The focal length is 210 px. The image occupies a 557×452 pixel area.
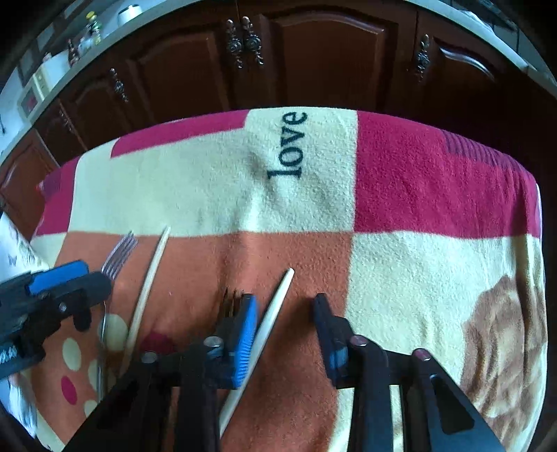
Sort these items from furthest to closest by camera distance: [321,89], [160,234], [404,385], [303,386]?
[321,89] → [160,234] → [303,386] → [404,385]

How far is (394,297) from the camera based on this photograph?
0.392 feet

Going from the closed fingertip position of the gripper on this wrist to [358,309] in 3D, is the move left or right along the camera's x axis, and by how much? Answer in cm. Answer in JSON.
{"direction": "right", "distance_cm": 4.6}

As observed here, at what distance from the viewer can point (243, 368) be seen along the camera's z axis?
79 mm

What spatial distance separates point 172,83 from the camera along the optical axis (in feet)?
1.322

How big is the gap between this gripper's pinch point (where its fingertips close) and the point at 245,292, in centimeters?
2.4

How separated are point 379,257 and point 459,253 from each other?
0.072 meters

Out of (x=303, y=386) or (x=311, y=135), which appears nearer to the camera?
(x=303, y=386)

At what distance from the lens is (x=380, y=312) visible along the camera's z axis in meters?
0.117

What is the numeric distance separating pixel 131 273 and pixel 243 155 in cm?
13.0

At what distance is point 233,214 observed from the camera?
150 millimetres

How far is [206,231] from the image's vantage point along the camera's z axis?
15.3 centimetres

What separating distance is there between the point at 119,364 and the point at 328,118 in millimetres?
240

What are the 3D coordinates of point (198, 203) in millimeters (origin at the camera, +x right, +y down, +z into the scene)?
(-63, -33, 156)

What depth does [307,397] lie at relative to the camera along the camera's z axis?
10.0 centimetres

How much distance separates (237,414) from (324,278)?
101mm

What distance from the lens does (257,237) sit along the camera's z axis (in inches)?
5.67

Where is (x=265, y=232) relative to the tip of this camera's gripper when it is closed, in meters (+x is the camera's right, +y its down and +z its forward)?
(-0.011, -0.046, 0.015)

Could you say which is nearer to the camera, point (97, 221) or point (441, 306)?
point (441, 306)

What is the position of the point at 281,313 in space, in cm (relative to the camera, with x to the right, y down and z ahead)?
(0.0, 4.0, 12.4)

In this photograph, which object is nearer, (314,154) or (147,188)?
(314,154)

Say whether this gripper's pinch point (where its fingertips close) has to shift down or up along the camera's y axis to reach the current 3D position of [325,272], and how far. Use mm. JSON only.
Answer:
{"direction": "up", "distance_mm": 20}

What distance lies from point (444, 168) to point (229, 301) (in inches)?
7.25

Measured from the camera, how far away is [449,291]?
114 millimetres

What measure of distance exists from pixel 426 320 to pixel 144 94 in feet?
2.518

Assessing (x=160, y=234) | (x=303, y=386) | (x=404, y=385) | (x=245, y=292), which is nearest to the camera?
(x=404, y=385)

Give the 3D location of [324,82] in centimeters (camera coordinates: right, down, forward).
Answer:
(10.5, -39.1, 39.2)
